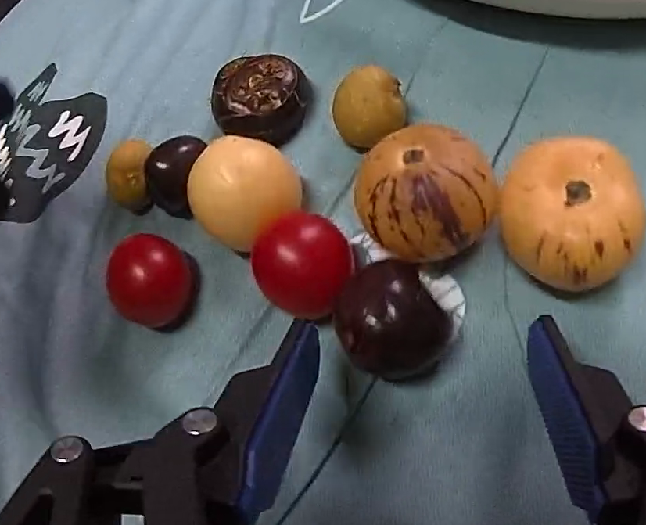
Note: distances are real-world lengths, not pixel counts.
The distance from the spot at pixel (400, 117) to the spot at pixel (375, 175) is 1.6 in.
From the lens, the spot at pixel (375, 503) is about 4.8 in away.
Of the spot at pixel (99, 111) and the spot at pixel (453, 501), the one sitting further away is the spot at pixel (99, 111).
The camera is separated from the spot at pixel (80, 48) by 10.9 in.
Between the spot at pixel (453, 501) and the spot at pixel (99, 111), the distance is 9.6 in.
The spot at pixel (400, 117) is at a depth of 6.3 in.
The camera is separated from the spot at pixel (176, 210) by 7.0 in.
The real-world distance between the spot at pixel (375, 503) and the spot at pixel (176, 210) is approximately 4.8 in.
